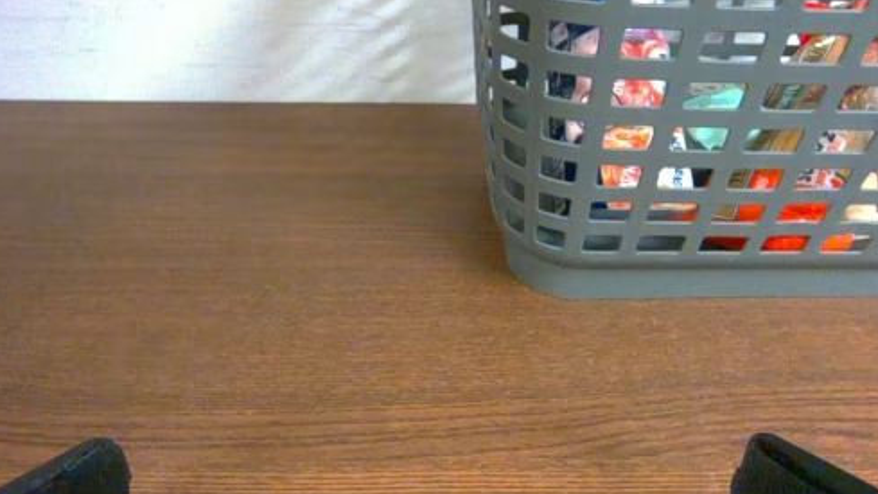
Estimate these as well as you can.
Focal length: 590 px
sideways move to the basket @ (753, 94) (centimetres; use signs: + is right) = +13.6
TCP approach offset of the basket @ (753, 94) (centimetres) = 20.0
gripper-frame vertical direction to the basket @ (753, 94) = up
